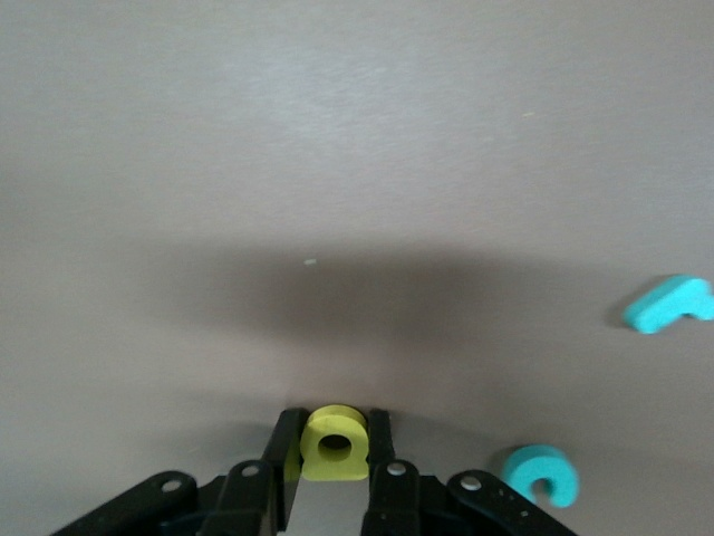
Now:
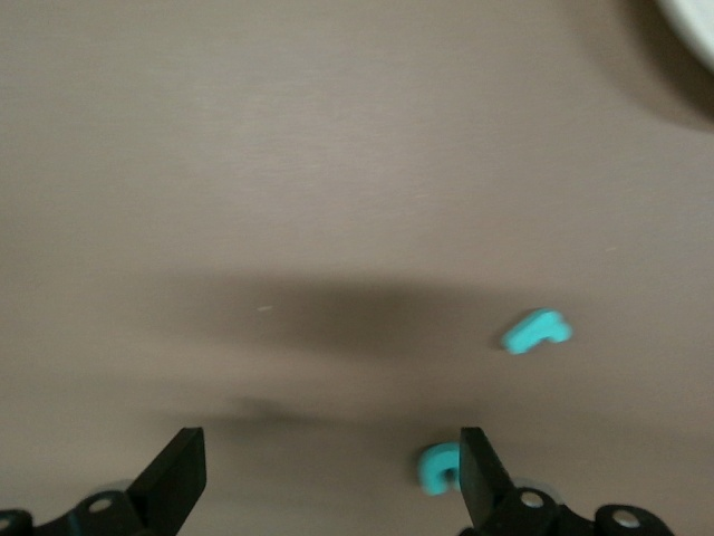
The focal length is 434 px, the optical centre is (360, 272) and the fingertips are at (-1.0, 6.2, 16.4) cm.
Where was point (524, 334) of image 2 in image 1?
[657, 308]
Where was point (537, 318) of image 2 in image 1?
[676, 288]
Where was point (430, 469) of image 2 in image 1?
[519, 477]
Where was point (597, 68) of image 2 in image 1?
out of view
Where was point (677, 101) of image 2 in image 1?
out of view
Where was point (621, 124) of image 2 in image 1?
out of view
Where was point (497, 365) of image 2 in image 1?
[615, 348]
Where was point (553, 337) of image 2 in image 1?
[697, 314]
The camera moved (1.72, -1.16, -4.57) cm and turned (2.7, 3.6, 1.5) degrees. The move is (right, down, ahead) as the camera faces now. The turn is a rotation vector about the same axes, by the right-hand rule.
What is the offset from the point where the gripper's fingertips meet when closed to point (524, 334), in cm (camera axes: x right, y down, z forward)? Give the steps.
Match in image 1: (657, 308)
Lens distortion: small
Corrected for the turn = (657, 308) rotated by (-2.7, -3.6, -1.5) degrees = (621, 320)
Disparity in x = 621 − 524 = 97 px
Pixels from centre = 621 − 360 = 261 px
Depth = (focal length × move right − pixels from centre × move ahead) / disparity = (434 × 1.72 − 261 × (-4.57)) / 97 = (746.48 − (-1192.77)) / 97 = 1939.25 / 97 = 20.0 cm
Right of the camera = (x − centre x) × depth / focal length = (524 − 360) × 20.0 / 434 = 7.6 cm
Down from the camera = (y − centre y) × depth / focal length = (334 − 272) × 20.0 / 434 = 2.9 cm
From the fingertips = (right, down, depth) − fingertips = (7.6, 2.9, 20.0) − (-1.0, 6.2, 16.4) = (8.6, -3.3, 3.6) cm
Would the fingertips close on that exact spot? no
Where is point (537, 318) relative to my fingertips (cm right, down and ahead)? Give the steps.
Match in image 1: (676, 288)
Lens distortion: small
Corrected for the turn = (676, 288) rotated by (-2.7, -3.6, -1.5) degrees = (637, 300)
Disparity in x = 637 − 537 = 100 px
Pixels from centre = 637 − 360 = 277 px
Depth = (focal length × move right − pixels from centre × move ahead) / disparity = (434 × 1.72 − 277 × (-4.57)) / 100 = (746.48 − (-1265.89)) / 100 = 2012.37 / 100 = 20.1 cm
Right of the camera = (x − centre x) × depth / focal length = (537 − 360) × 20.1 / 434 = 8.2 cm
Down from the camera = (y − centre y) × depth / focal length = (318 − 272) × 20.1 / 434 = 2.1 cm
From the fingertips = (right, down, depth) − fingertips = (8.2, 2.1, 20.1) − (-1.0, 6.2, 16.4) = (9.2, -4.1, 3.7) cm
Would the fingertips close on that exact spot? no
